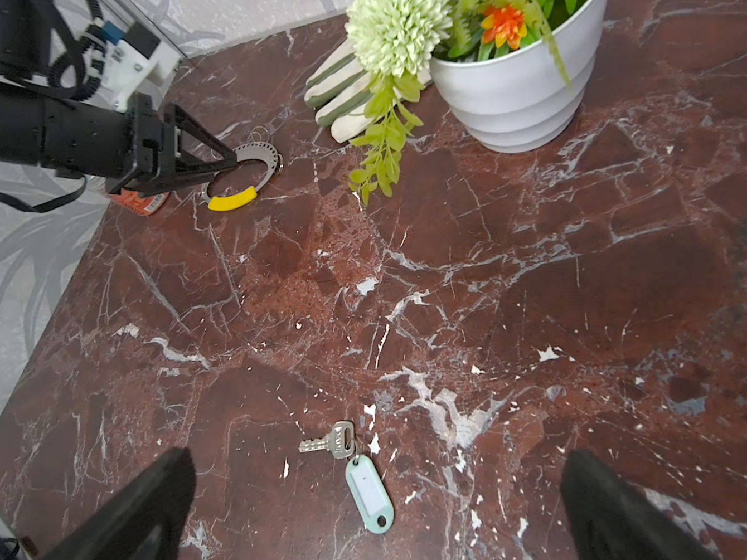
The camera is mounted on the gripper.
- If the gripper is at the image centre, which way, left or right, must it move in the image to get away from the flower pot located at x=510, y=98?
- left
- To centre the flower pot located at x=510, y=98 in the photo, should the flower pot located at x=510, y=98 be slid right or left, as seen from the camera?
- left
